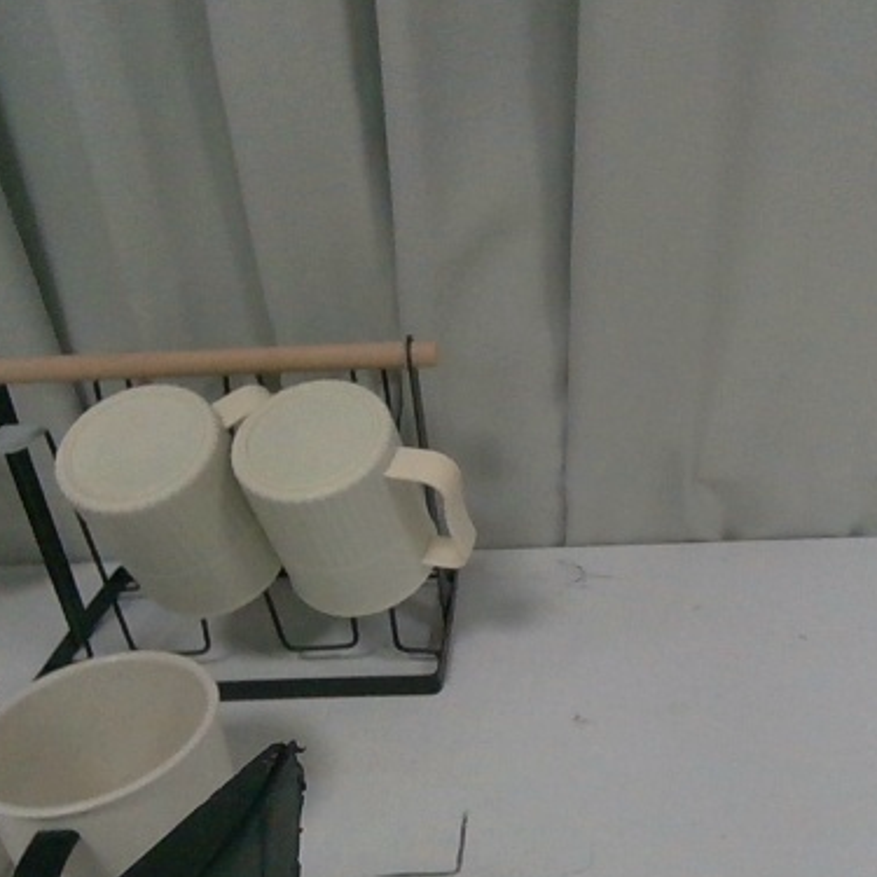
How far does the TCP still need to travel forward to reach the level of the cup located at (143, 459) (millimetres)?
approx. 297 mm
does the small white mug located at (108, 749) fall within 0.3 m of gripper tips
no
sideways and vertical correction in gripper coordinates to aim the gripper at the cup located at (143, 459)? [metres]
left by 0.198 m; down by 0.105 m
